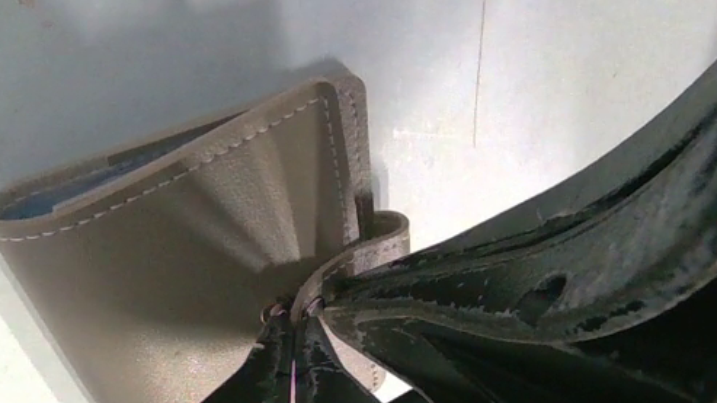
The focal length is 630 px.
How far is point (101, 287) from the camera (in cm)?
12.4
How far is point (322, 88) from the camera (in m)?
0.129
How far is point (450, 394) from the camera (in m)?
0.137
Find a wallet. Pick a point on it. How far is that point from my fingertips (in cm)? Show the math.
Where the fingertips would meet: pixel (294, 334), depth ≈ 14.9 cm
Wallet: pixel (195, 227), depth ≈ 12.8 cm
Forward = object depth - fingertip depth = 12.8 - 14.9 = -2.1 cm
Right of the fingertips ≈ -2.0 cm
Down from the fingertips ≈ -2.4 cm
Distance = sqrt(forward^2 + right^2 + down^2) = sqrt((-2.1)^2 + (-2.0)^2 + (-2.4)^2) = 3.8 cm
